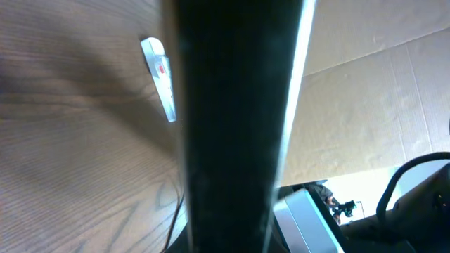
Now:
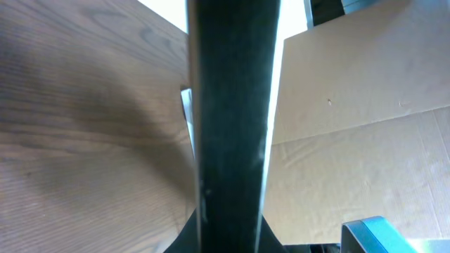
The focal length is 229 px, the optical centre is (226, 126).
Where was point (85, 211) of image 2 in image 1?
[42, 180]
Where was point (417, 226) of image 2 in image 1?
[386, 157]
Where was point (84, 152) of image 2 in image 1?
[26, 116]
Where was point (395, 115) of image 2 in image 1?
[369, 52]
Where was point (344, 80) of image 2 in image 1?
[318, 18]
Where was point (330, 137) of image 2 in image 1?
[306, 81]
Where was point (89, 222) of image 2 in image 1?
[50, 191]
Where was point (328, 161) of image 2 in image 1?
[305, 106]
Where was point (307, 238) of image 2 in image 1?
[289, 180]
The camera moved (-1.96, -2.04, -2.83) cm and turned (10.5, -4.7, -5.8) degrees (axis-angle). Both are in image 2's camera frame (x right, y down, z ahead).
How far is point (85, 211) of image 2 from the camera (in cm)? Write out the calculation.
Match in image 1: (42, 180)
Lens distortion: small
Corrected for the turn = (42, 180) rotated by (-10.5, 4.7, 5.8) degrees = (56, 203)
Shift in x = 56 − 85 = -29 px
Pixels from centre = 56 − 226 = -170 px
Depth = (focal length × move right − pixels from centre × move ahead) / shift = (229 × (-1.96) − (-170) × (-2.83)) / (-29) = (-448.84 − 481.1) / (-29) = -929.94 / (-29) = 32.1 cm
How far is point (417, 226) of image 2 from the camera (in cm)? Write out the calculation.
Match in image 1: (386, 157)
Lens distortion: small
Corrected for the turn = (386, 157) rotated by (-10.5, 4.7, 5.8) degrees = (418, 224)
Shift in y = 224 − 226 = -2 px, too small to triangulate
Depth ≈ 74.8 cm
